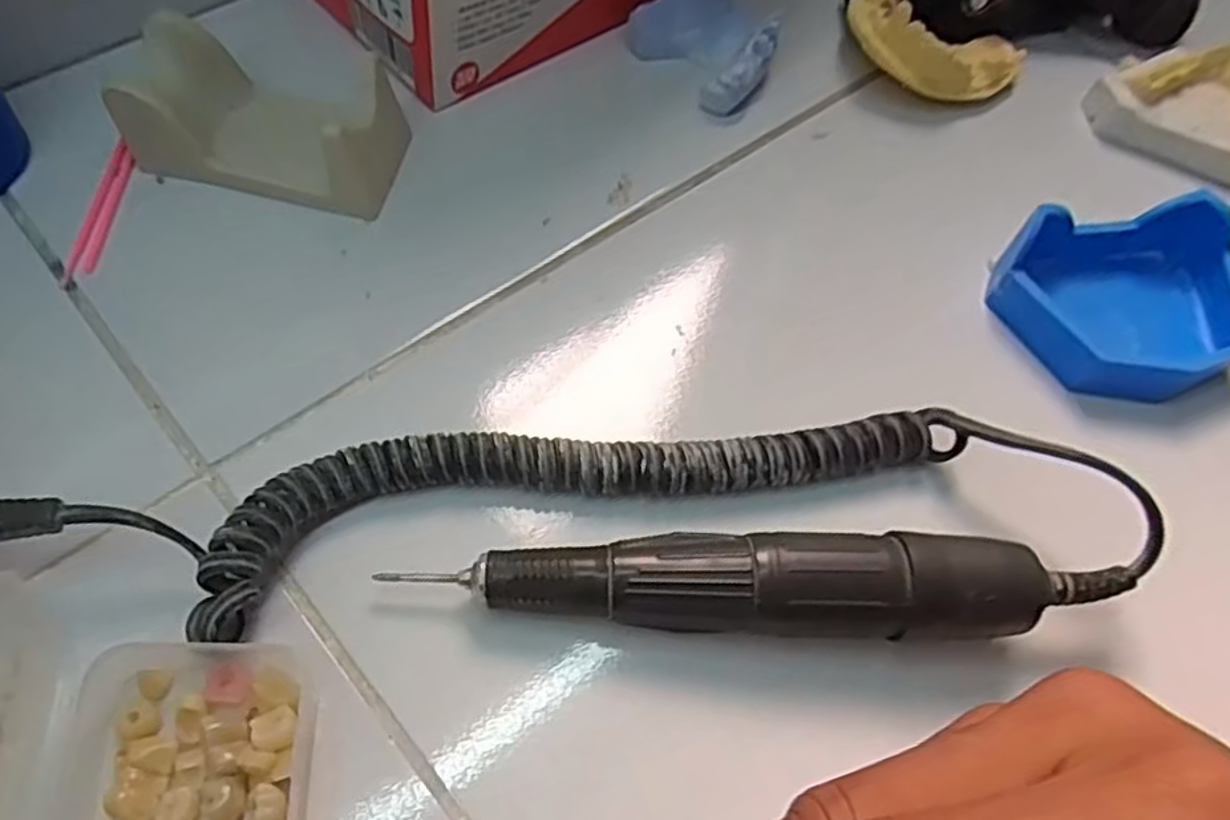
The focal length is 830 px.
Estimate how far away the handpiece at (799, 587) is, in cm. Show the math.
Edge pixels: (386, 583), (1134, 583)
Actual size ≈ 19.8 cm
Apparent size = 1134 − 386 = 748 px
Depth = focal length × actual size / apparent size = 830 × 19.8 / 748 = 22.0 cm
